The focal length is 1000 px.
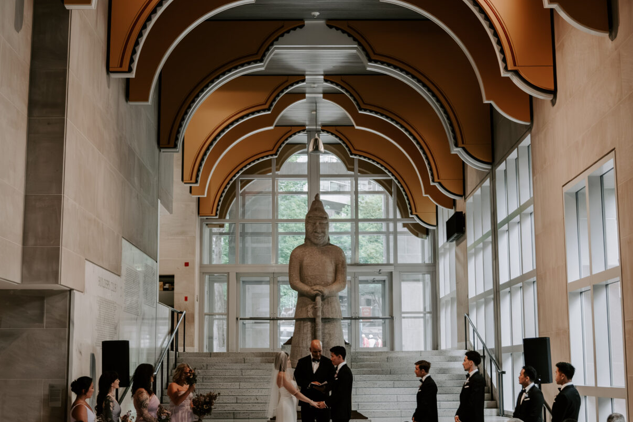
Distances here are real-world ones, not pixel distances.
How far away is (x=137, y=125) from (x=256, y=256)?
40.0 feet

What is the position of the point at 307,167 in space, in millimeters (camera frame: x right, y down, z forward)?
(-249, -1154, 26511)

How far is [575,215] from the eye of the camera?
11.8 m

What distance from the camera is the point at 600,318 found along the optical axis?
1081 cm

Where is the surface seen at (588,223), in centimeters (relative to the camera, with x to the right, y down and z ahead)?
(295, 14, 1080)

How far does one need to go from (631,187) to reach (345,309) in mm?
18275

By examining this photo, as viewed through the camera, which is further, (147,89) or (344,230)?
(344,230)

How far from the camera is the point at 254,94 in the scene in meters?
19.7

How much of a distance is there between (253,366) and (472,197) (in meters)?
5.85

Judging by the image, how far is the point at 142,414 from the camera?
9036mm

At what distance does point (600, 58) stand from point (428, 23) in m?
6.47

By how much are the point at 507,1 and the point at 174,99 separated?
21.0 feet

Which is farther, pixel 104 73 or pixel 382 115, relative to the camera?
pixel 382 115

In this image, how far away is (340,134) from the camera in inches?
932

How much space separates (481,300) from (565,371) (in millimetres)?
10883

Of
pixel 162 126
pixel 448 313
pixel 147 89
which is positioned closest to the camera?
pixel 147 89

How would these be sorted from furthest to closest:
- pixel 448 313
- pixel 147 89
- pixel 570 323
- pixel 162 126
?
1. pixel 448 313
2. pixel 162 126
3. pixel 147 89
4. pixel 570 323

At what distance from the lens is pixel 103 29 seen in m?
11.8

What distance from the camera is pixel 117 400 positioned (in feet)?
36.6

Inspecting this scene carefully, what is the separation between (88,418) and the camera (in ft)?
29.7

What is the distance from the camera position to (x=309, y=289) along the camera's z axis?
1559cm

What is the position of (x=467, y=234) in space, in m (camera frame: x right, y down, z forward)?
(3.18, 0.48, 21.01)

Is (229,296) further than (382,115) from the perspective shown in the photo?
Yes
